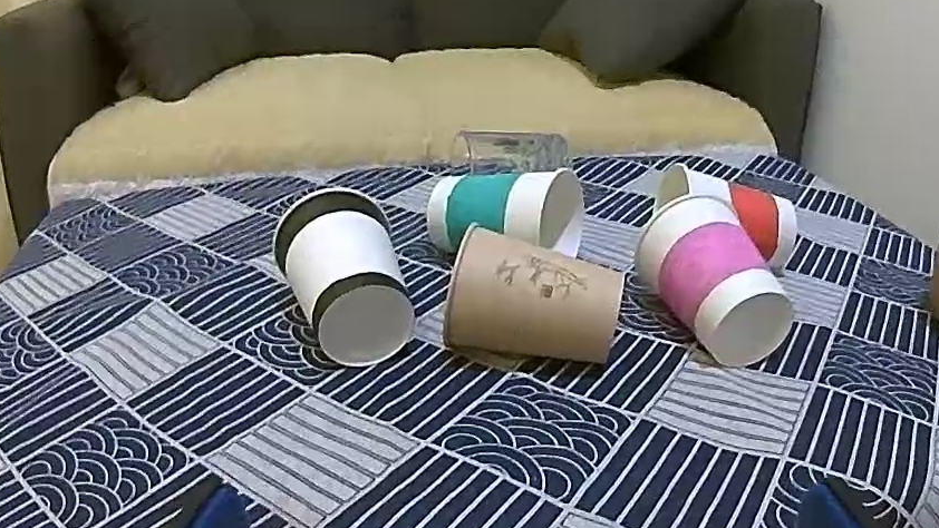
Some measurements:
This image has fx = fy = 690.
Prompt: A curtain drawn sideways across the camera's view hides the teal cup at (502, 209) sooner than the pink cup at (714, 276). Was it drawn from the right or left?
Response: left

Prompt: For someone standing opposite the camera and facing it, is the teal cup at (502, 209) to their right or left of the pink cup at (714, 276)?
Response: right

